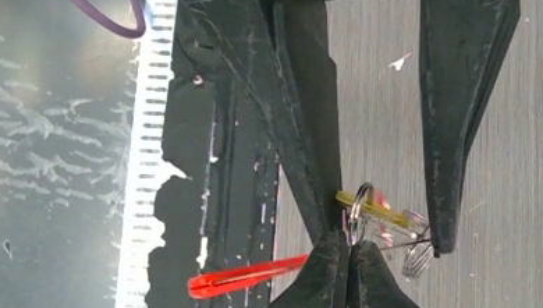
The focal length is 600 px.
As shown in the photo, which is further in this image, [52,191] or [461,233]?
[52,191]

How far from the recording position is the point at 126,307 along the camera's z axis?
0.523m

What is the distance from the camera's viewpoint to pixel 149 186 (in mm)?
537

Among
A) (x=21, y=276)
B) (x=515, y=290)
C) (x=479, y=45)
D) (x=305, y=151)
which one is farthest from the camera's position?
(x=21, y=276)

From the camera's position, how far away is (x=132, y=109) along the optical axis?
0.549 meters

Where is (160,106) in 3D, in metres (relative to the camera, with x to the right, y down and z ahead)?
(-0.094, -0.041, 0.547)

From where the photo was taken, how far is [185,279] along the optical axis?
522mm

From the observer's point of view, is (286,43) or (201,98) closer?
(286,43)

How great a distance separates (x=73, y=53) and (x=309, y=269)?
49.1 cm

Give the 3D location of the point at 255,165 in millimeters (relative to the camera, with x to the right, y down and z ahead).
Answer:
(-12, 10, 533)

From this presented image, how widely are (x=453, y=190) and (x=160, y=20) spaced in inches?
17.74

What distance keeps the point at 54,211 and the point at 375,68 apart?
30.2cm

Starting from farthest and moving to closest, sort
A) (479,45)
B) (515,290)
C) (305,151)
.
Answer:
(515,290), (305,151), (479,45)

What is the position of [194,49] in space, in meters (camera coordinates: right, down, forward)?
(-0.065, -0.092, 0.550)

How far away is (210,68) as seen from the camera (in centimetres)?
54.6

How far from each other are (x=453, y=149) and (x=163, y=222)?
0.416 m

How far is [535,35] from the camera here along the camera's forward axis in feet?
1.731

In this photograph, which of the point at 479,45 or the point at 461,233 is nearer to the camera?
the point at 479,45

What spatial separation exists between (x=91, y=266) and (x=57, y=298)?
0.123ft

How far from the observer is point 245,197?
530 millimetres

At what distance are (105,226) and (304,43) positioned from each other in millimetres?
414

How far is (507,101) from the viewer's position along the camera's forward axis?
521 millimetres

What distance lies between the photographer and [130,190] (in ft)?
1.765
